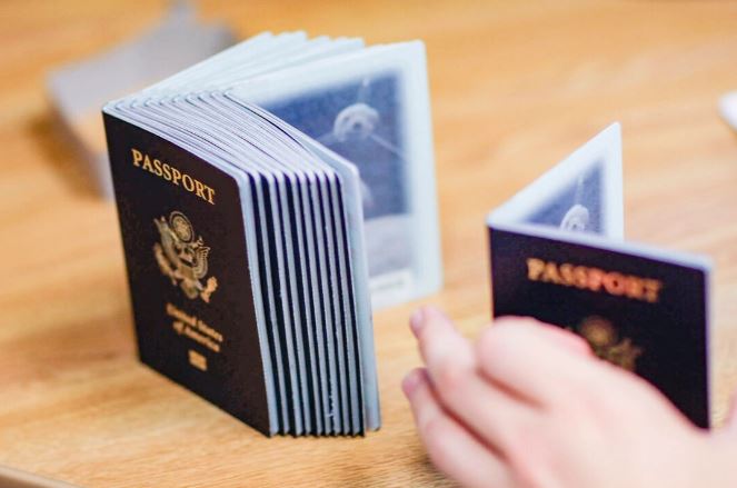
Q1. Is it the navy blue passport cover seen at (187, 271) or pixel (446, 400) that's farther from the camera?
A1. The navy blue passport cover seen at (187, 271).

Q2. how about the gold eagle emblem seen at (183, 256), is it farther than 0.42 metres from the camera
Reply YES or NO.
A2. YES.

